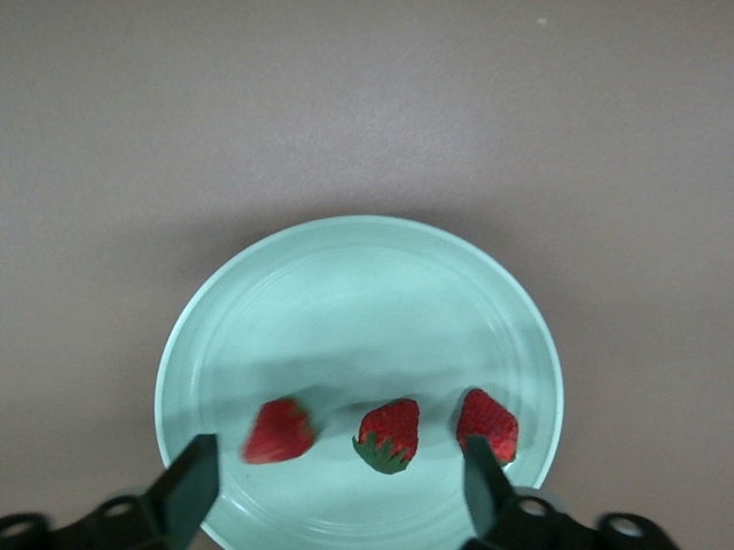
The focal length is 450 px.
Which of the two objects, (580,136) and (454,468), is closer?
(580,136)

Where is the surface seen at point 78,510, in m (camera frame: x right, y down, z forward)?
(-0.164, 0.129, 0.247)

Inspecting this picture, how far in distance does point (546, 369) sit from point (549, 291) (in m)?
0.042

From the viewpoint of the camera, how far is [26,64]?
206 millimetres

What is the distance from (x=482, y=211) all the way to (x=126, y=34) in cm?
19.0

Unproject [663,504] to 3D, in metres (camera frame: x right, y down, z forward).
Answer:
(0.176, 0.135, 0.264)

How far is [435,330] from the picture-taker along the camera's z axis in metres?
0.232

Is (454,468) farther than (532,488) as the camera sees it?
Yes

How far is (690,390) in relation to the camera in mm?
252

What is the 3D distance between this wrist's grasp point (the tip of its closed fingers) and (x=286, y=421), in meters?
0.064

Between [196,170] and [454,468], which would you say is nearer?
[196,170]

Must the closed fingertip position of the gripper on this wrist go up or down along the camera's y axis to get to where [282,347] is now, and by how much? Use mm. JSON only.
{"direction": "up", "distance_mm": 28}

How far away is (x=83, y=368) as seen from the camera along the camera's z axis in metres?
0.233

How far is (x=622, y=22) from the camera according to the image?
0.215m

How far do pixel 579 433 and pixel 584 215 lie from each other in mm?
124

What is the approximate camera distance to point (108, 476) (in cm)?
24.4

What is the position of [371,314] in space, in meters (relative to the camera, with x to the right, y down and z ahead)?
(0.000, 0.018, 0.228)

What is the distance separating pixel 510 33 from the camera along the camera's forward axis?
21.3cm

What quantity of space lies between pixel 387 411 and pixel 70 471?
0.587 ft

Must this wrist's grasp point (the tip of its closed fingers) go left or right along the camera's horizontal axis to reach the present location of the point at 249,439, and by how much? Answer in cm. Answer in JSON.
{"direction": "left", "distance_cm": 4.9}

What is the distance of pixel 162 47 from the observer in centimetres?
20.7

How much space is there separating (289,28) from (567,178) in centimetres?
15.5

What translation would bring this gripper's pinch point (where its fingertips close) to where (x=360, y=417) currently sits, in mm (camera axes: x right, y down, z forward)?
(5, 12, 74)

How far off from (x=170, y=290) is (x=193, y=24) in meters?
0.128

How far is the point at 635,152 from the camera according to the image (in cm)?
22.7
